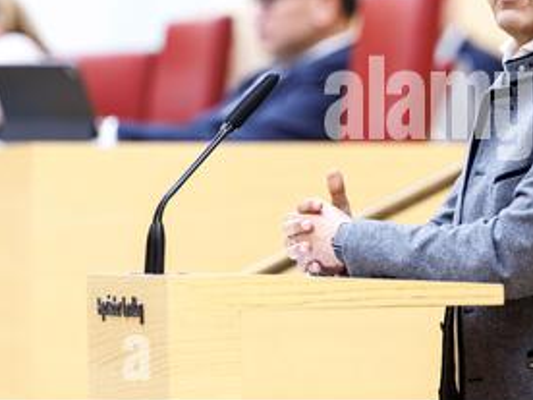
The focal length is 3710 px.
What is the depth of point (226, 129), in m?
4.989
